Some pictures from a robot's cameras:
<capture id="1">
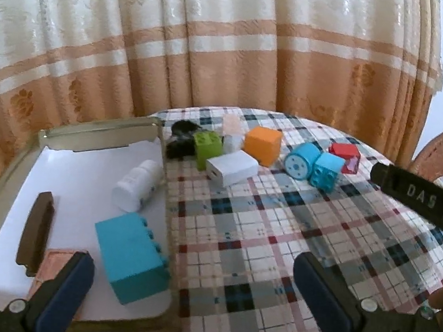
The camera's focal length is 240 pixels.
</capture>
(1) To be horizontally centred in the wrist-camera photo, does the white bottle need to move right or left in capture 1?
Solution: Right.
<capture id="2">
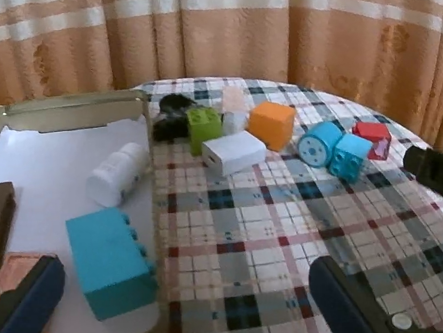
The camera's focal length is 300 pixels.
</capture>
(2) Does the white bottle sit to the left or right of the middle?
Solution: Left.
